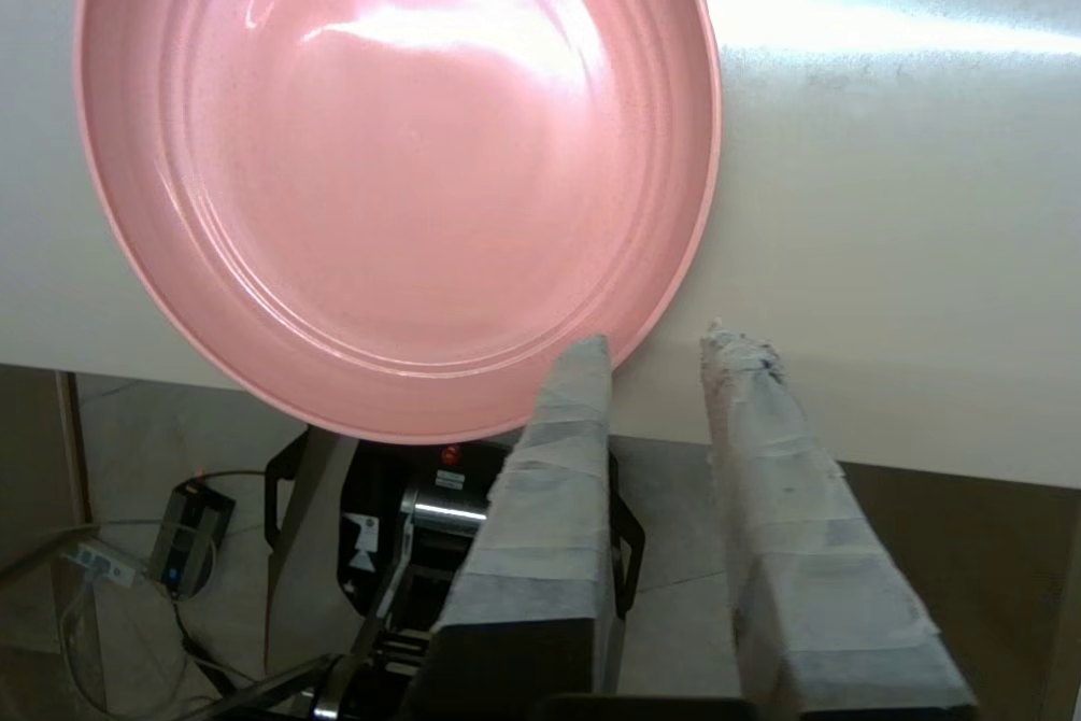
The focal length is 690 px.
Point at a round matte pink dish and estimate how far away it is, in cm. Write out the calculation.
Location: (408, 175)
Edges: (111, 221), (705, 221)
Size in pixels = 705 - 111 = 594 px
Real size: about 18.8 cm
Depth = focal length * real size / size in pixels = 690 * 18.8 / 594 = 21.8 cm
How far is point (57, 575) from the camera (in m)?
1.28
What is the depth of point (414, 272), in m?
0.24
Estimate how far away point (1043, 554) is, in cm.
30.8
